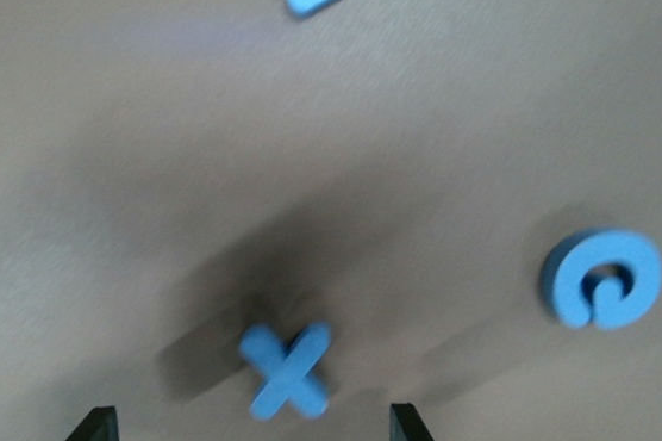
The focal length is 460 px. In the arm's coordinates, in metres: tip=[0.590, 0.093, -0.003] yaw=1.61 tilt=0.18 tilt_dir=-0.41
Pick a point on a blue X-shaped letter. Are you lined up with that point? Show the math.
Blue X-shaped letter: at (292, 384)
Where the gripper would land: (255, 411)
Gap right in the image ≈ 0.013 m
Gap up in the image ≈ 0.015 m
Image right, in the arm's axes = (cos(yaw), sin(yaw)) = (cos(1.61), sin(1.61)) = (-0.039, 0.999)
Image up, in the arm's axes = (-sin(yaw), cos(yaw)) = (-0.999, -0.039)
Move = gap right * image right + gap up * image up = 0.013 * (-0.039, 0.999) + 0.015 * (-0.999, -0.039) = (-0.015, 0.012) m
Goal = tip + move = (0.590, 0.093) + (-0.015, 0.012) = (0.575, 0.105) m
Length of the move = sqrt((-0.015)^2 + 0.012^2) = 0.019 m
Lined up (within 0.02 m)? 0.019 < 0.02, so yes
